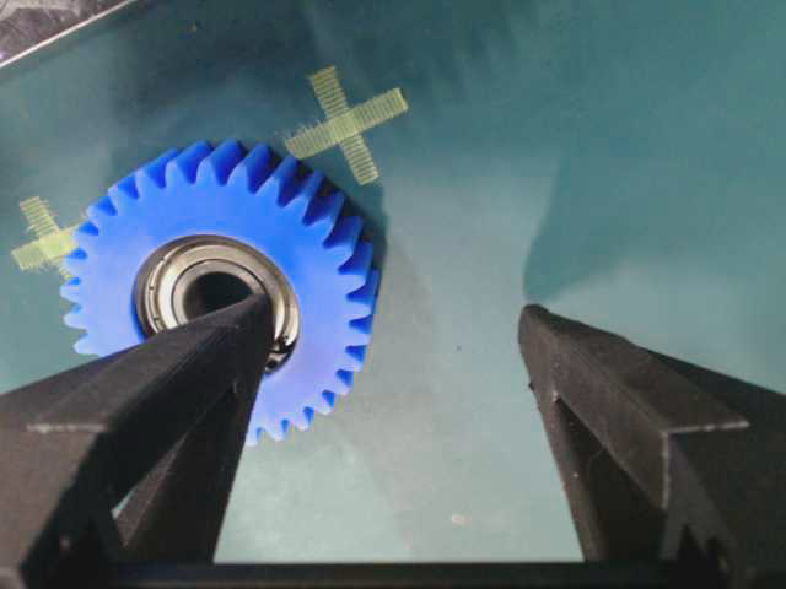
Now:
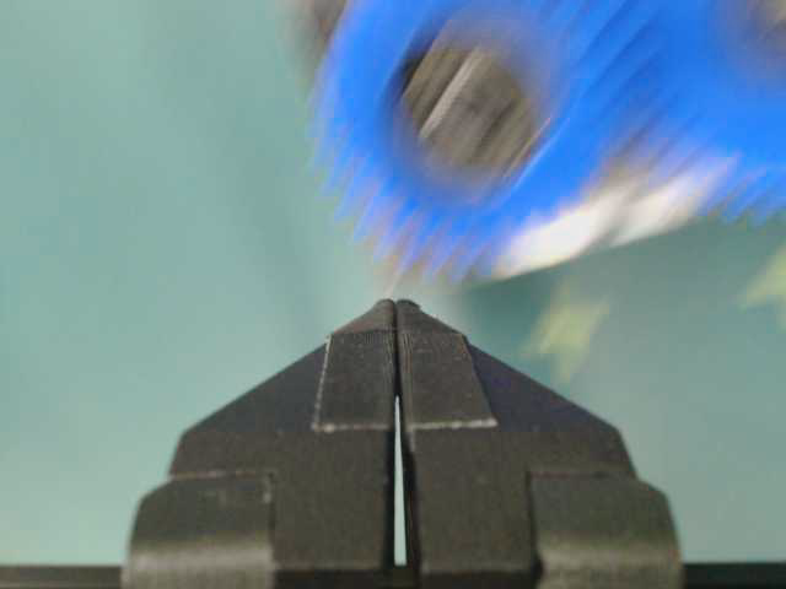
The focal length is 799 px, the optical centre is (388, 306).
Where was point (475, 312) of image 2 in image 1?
out of view
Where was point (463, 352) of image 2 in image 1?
on the gripper
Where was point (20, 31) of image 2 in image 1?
out of view
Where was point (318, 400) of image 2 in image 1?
on the gripper
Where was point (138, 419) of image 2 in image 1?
out of view
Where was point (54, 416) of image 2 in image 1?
out of view
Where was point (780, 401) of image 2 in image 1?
[407, 277]
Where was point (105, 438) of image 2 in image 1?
out of view
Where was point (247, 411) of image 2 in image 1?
on the gripper
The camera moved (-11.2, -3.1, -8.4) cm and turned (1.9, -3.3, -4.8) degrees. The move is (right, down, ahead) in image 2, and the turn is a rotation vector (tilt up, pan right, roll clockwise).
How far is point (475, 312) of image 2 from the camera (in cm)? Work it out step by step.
Match in image 1: out of view, so can't triangulate
Depth by eye ~ 26.2 cm
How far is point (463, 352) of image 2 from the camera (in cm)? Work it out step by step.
Match in image 1: it moves with the camera, so can't triangulate
Depth by eye ~ 11.7 cm
